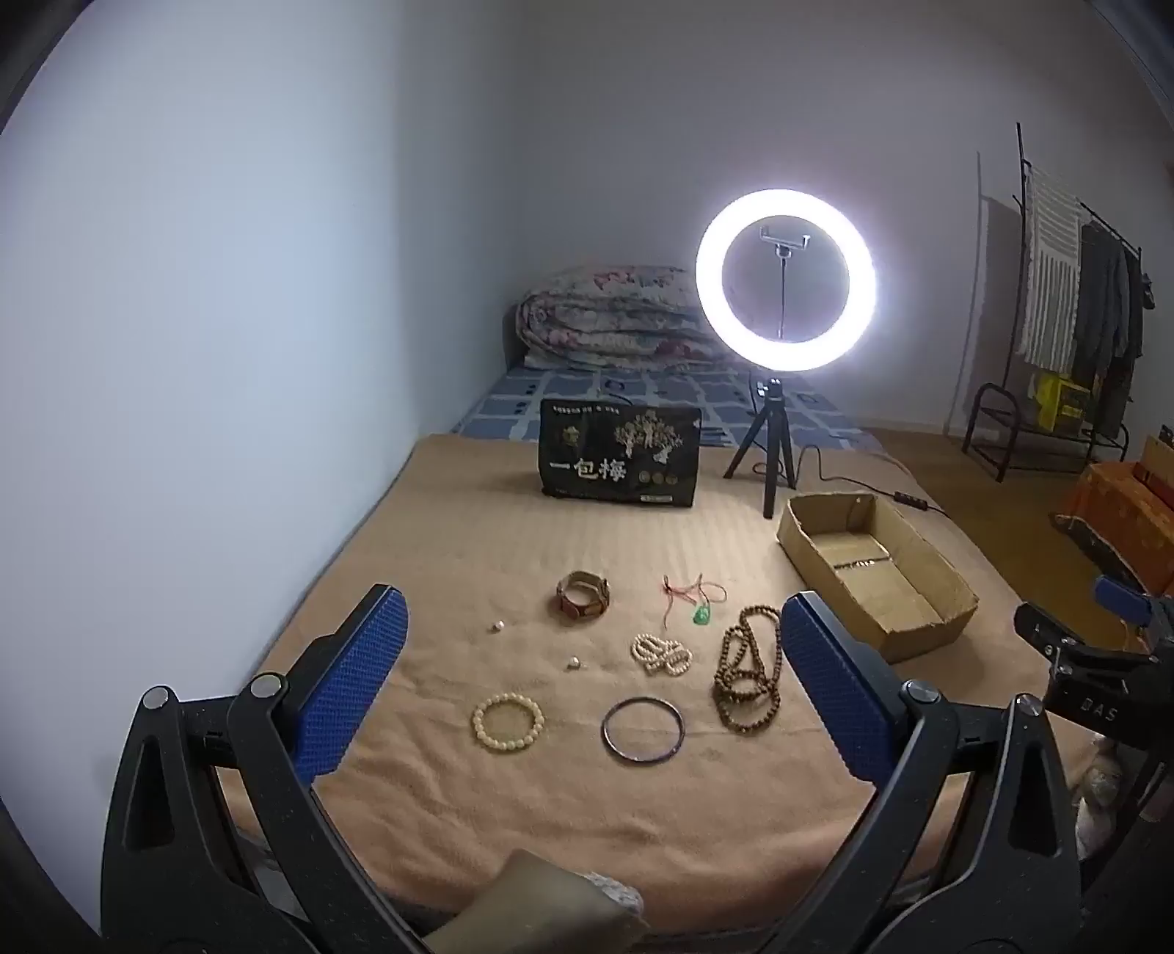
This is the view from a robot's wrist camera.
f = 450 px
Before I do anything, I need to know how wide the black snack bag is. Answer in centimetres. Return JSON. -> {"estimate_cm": 14}
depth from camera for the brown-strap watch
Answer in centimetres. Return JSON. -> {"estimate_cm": 50}
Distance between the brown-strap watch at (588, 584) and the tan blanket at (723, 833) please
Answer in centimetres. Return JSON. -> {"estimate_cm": 31}
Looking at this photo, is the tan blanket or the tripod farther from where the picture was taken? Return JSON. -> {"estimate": "tripod"}
